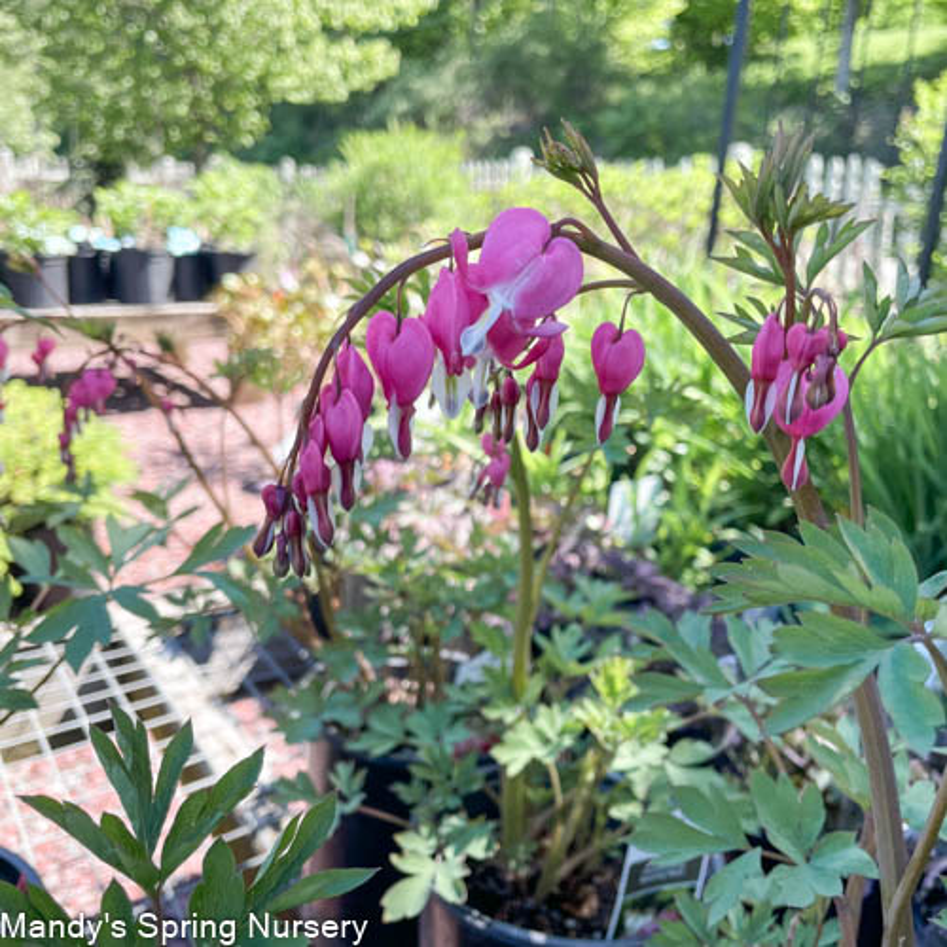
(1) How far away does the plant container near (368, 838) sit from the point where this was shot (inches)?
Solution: approximately 42.5 inches
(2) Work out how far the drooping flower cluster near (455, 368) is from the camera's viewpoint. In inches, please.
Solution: approximately 25.5 inches
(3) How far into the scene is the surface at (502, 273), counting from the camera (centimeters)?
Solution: approximately 63.0 centimeters
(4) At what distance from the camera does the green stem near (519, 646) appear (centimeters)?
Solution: approximately 93.9 centimeters
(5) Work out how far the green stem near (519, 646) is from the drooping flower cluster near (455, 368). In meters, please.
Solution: approximately 0.339 meters
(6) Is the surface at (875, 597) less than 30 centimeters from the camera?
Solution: nope
